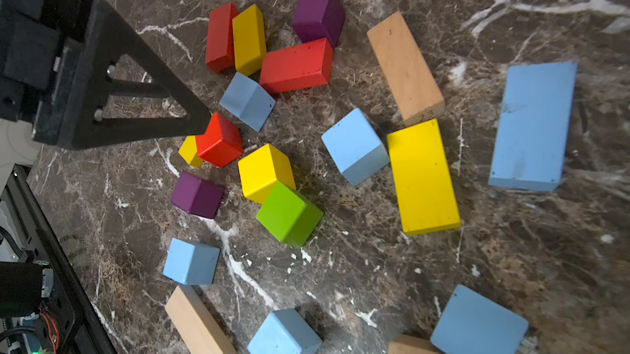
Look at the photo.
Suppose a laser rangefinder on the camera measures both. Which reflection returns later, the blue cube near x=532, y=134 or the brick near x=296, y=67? The brick
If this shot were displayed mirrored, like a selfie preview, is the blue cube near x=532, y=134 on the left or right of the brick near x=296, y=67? Left
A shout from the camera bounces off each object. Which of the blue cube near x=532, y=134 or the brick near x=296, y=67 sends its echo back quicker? The blue cube
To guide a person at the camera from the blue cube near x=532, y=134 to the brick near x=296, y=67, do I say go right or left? Left
